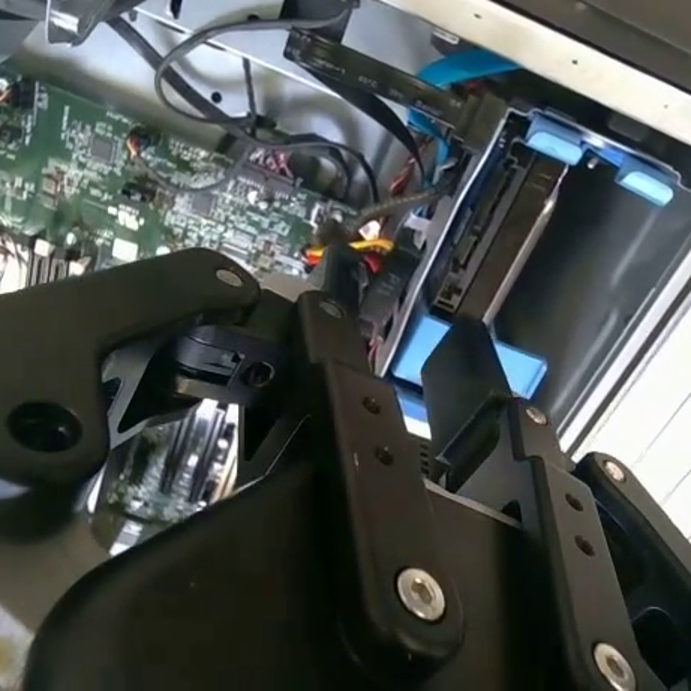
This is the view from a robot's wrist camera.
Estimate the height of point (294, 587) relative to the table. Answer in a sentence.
Point (294, 587) is 284 millimetres above the table.

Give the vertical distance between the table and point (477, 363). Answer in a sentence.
Point (477, 363) is 208 millimetres above the table.

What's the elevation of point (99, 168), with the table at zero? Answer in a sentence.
Measured up from the table, point (99, 168) is at 0 millimetres.

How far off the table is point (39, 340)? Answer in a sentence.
Point (39, 340) is 264 millimetres above the table.

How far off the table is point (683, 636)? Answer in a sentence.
Measured up from the table, point (683, 636) is at 273 millimetres.

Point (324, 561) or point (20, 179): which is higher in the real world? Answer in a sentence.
The one that's higher is point (324, 561).

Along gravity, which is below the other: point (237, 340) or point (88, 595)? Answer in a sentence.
Of point (237, 340) and point (88, 595), point (237, 340) is lower.

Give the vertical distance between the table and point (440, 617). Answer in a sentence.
Relative to the table, the height of point (440, 617) is 288 millimetres.

